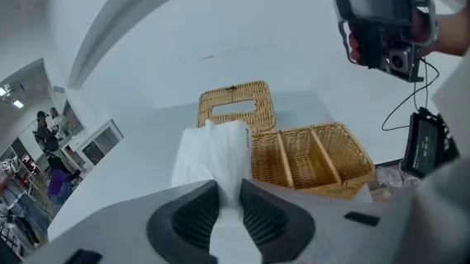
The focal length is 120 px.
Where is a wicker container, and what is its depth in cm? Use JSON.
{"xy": [262, 120], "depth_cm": 24.7}
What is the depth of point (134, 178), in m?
0.339
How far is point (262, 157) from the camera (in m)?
0.255
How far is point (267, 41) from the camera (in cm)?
47.2
